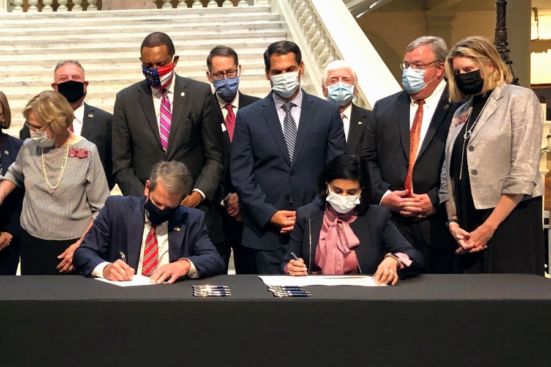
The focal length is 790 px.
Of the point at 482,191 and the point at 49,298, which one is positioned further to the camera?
the point at 482,191

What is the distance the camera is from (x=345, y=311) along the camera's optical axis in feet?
9.23

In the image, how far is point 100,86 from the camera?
27.6 ft

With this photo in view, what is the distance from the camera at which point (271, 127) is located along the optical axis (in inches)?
169

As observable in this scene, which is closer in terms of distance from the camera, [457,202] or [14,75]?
[457,202]

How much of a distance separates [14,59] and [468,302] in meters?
7.51

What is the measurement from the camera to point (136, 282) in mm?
3254

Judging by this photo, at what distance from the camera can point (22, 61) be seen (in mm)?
8977

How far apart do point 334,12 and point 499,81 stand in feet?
12.3

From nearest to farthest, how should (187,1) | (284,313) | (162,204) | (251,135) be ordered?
(284,313)
(162,204)
(251,135)
(187,1)

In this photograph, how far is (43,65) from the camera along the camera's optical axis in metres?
8.96

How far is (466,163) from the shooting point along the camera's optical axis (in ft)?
12.9

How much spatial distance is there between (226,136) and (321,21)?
294 centimetres

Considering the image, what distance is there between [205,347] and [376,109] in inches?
83.9

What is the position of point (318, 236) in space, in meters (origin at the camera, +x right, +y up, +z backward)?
(0.20, -0.25, -3.74)

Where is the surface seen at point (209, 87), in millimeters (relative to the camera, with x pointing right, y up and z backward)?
(-390, 569, -4656)

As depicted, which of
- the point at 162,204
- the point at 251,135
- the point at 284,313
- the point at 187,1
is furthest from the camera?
the point at 187,1

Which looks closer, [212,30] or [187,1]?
[212,30]

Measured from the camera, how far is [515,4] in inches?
462

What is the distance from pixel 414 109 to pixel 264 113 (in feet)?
2.71

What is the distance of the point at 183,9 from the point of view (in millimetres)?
10664

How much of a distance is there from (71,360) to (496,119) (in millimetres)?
2308

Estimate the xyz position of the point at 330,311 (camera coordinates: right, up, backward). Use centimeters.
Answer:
(20, -46, -282)
